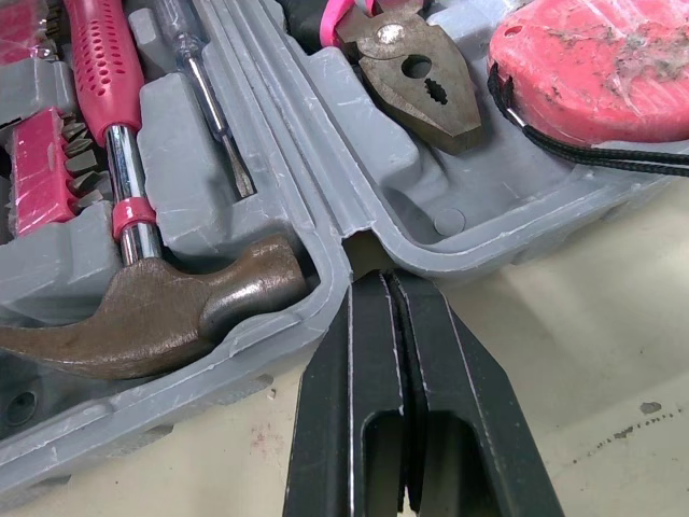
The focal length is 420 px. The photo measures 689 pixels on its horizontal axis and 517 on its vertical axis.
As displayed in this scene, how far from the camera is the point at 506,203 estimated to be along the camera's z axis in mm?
106

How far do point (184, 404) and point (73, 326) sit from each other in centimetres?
3.2

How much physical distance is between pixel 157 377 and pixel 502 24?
0.133 meters

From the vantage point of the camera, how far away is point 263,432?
101mm

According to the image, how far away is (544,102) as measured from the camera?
0.107m

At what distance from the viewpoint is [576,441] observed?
0.089 meters

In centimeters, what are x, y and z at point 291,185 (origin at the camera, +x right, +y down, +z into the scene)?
(-1.4, -1.9, 10.8)

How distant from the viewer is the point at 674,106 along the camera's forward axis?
9.7cm

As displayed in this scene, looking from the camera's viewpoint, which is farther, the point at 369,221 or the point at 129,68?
the point at 129,68

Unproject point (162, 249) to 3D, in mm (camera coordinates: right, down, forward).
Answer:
(-50, -2, 114)

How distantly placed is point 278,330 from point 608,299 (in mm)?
77

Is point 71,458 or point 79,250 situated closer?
point 71,458

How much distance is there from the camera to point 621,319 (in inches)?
3.81

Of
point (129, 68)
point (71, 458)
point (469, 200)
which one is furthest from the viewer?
point (129, 68)

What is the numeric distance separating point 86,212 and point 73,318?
1.16 inches

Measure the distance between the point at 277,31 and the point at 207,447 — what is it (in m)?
0.126

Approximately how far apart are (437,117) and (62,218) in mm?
108

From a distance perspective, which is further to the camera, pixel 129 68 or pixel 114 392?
pixel 129 68

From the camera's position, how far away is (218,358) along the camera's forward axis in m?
0.092

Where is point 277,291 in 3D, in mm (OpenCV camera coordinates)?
(-16, 8, 98)

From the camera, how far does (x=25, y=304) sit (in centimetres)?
11.2

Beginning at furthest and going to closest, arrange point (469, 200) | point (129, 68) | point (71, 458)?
point (129, 68) > point (469, 200) > point (71, 458)

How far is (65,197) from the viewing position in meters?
0.121
